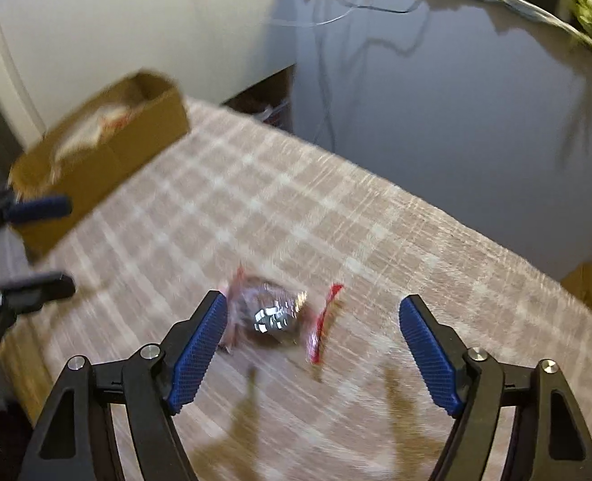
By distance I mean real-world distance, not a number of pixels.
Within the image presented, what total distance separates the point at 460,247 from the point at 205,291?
0.206m

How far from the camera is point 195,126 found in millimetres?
310

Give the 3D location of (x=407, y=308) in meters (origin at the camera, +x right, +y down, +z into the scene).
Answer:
(0.046, 0.029, 0.106)

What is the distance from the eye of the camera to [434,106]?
50.1 centimetres

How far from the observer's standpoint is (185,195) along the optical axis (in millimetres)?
250

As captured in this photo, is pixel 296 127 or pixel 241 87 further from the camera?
pixel 296 127

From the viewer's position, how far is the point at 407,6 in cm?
36.2

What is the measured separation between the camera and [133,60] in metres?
0.346

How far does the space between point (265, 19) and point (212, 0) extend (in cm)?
16.2

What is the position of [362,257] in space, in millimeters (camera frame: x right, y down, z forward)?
(50, 13, 205)

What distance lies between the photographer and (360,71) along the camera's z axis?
56.1cm

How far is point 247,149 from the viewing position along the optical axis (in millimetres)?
277

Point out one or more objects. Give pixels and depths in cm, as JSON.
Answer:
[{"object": "box", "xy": [97, 165], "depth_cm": 22.9}, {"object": "bag", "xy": [269, 316], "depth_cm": 16.7}]

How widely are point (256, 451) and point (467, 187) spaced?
68.3 cm

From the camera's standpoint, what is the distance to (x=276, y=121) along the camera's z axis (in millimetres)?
791

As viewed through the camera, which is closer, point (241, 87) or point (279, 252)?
point (279, 252)

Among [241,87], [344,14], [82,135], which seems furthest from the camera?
[241,87]

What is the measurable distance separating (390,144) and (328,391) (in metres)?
0.654
